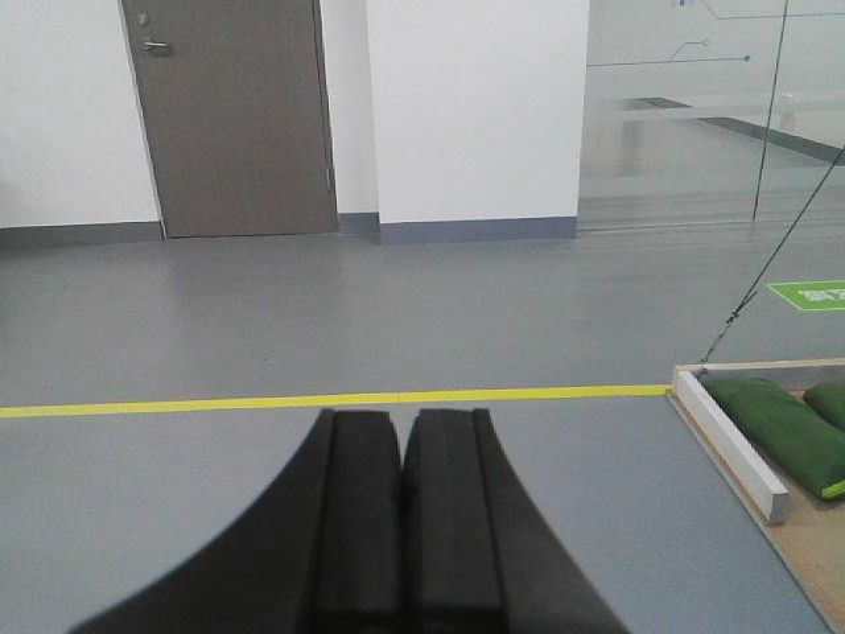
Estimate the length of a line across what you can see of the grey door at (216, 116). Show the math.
Real span ~ 88.9 cm
Edge pixels: (144, 123), (326, 107)
Span in pixels = sqrt((326 - 144)**2 + (123 - 107)**2) = 183 px
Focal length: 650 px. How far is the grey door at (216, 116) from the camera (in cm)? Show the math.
Distance from the camera = focal length * real span / span in pixels = 650 * 88.9 / 183 = 315.8 cm
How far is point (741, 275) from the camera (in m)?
2.605
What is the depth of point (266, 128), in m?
3.213
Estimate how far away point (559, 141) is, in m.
2.997
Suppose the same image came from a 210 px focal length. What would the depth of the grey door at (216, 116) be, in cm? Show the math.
Distance from the camera = focal length * real span / span in pixels = 210 * 88.9 / 183 = 102.0 cm
